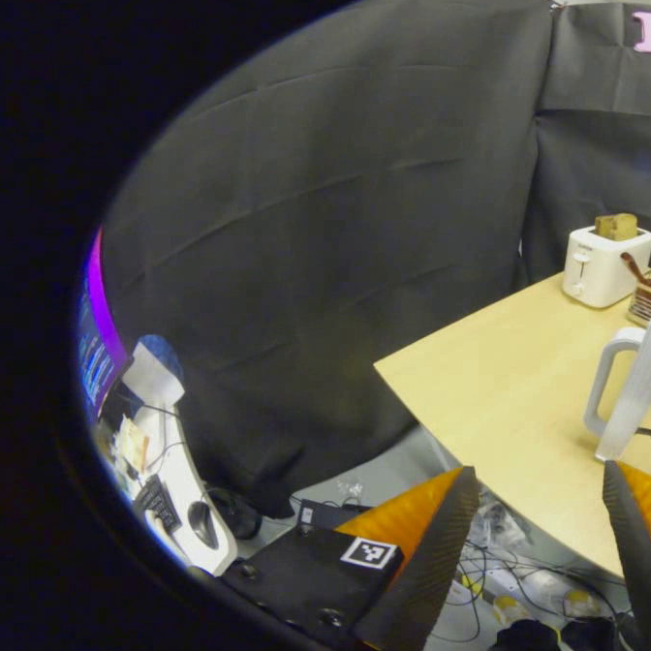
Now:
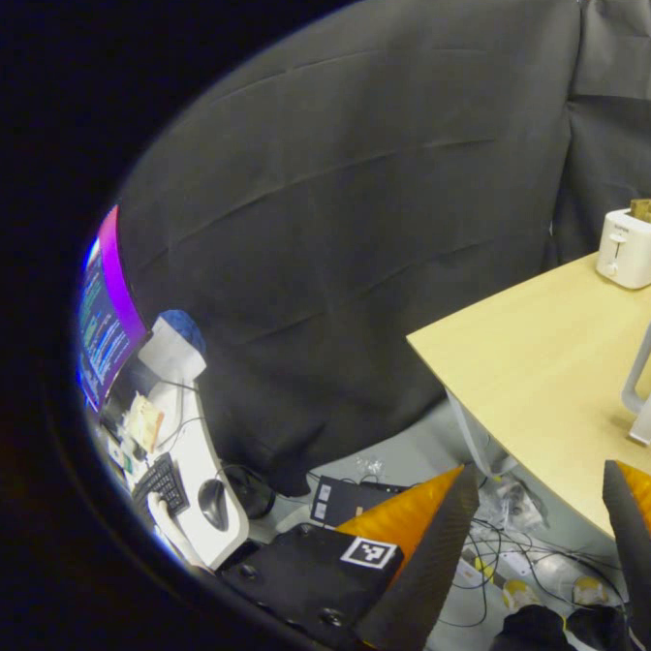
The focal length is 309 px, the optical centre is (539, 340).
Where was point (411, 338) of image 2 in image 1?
[379, 365]
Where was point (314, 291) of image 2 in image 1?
[286, 316]
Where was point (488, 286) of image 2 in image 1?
[458, 307]
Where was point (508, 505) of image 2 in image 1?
[489, 524]
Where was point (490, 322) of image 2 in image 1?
[456, 346]
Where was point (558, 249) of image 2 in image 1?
[528, 269]
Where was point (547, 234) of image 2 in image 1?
[516, 254]
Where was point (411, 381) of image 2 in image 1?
[382, 407]
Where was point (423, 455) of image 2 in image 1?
[402, 478]
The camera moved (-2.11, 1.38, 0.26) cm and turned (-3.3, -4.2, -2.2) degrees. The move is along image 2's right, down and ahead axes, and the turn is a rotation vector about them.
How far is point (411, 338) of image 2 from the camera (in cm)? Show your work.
Match in image 1: (379, 365)
Lens distortion: too large to triangulate
Depth ≈ 53.1 cm
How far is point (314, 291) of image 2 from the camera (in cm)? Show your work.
Match in image 1: (286, 316)
Lens distortion: too large to triangulate
Depth ≈ 64.9 cm
